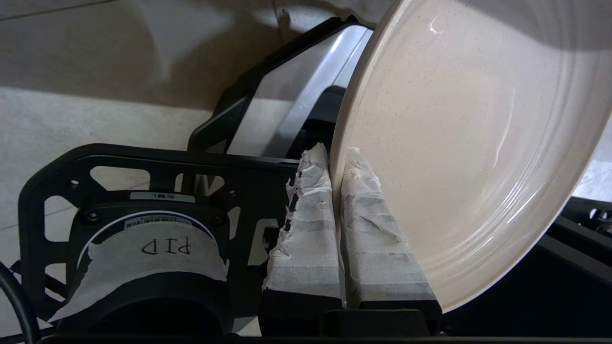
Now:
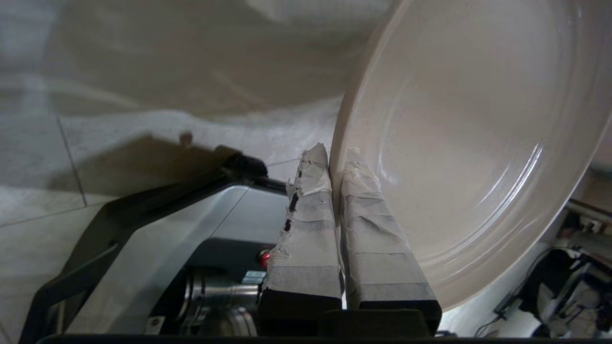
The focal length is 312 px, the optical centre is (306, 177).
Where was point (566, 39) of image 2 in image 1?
out of view
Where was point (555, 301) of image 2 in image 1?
out of view
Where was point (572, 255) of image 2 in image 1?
out of view
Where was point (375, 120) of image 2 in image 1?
moved
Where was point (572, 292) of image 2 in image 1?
out of view
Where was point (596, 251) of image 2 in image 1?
out of view
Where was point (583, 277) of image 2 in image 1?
out of view
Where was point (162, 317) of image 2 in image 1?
hidden
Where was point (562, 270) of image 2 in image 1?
out of view
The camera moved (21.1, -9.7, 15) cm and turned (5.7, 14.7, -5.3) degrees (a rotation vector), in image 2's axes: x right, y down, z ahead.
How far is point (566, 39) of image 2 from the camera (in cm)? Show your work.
Same point in image 1: out of view, so can't triangulate
Depth ≈ 16.6 cm
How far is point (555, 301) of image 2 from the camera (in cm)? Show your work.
Same point in image 1: out of view, so can't triangulate
Depth ≈ 229.7 cm
